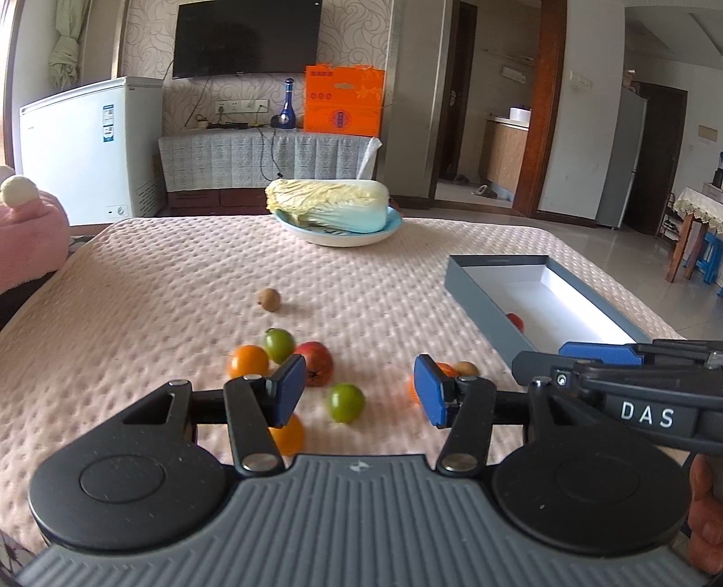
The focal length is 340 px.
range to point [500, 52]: 2.83 m.
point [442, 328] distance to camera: 0.34 m.
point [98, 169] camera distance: 1.29 m.
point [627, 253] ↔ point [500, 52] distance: 2.48 m.
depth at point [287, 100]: 1.76 m.
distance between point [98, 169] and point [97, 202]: 0.19 m.
